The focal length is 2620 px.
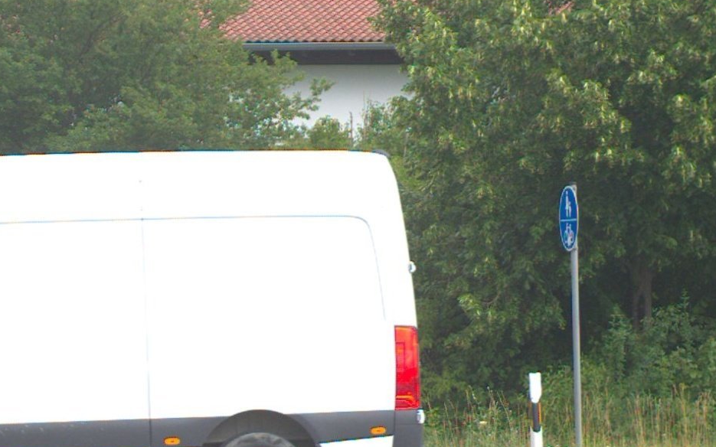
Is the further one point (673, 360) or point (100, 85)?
point (100, 85)

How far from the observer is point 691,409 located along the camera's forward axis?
97.7 feet

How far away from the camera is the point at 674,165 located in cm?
2950

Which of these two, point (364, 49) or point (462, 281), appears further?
point (364, 49)

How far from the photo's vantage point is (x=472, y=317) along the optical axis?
18.1m

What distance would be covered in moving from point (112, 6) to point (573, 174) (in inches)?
347

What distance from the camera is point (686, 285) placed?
33128 millimetres

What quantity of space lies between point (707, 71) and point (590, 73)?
1296 millimetres

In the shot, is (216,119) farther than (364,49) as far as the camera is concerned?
No

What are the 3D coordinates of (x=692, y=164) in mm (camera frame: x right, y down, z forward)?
(3635, -631, 28637)

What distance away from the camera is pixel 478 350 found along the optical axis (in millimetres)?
18027

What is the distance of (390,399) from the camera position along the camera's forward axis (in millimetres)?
17896

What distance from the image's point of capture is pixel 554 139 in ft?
97.3

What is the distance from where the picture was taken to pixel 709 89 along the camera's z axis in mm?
29213

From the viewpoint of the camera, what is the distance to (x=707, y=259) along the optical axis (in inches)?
1188

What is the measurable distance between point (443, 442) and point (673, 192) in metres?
12.2

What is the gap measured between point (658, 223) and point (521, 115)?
1991 millimetres

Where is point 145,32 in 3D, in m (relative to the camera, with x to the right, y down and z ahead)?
(-2.94, -2.62, 36.29)

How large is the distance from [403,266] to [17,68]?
18041mm

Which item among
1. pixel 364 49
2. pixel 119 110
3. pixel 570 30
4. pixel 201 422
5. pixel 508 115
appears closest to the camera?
pixel 201 422

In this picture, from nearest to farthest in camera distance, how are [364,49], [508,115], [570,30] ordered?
[570,30]
[508,115]
[364,49]

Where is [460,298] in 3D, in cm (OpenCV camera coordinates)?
(71, 51, 1809)

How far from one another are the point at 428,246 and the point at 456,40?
11.5m
